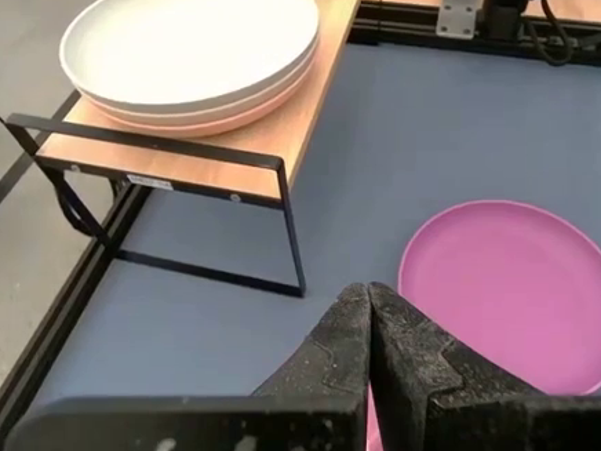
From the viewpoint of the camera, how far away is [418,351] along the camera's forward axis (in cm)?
6.9

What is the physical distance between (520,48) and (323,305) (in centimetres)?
43.3

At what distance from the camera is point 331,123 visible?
1.758 ft

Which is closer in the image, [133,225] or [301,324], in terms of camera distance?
[301,324]

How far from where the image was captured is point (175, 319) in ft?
1.371

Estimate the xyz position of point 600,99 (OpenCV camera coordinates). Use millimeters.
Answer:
(365, -153, 517)

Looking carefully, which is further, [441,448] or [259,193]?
[259,193]

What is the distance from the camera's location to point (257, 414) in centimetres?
3.5

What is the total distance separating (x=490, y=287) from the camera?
1.305ft

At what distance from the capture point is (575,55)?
1.804ft

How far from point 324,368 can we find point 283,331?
0.345 m

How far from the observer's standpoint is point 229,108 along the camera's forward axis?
298mm

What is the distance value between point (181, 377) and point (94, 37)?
11.18 inches

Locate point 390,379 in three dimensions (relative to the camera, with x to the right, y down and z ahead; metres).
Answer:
(0.016, 0.027, 0.078)

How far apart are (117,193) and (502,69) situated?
49.1 centimetres

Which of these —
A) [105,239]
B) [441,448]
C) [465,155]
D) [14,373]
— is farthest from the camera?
[465,155]

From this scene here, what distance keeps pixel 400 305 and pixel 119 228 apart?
16.75 inches

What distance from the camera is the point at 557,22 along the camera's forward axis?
0.557 meters

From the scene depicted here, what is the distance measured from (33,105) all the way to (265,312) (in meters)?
1.867

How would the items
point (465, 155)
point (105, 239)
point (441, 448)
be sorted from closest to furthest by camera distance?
point (441, 448) → point (105, 239) → point (465, 155)

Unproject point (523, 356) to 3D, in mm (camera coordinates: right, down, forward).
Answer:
(187, 110, 360)

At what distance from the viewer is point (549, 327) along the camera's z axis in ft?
1.219

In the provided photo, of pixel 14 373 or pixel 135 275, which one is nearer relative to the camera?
pixel 14 373
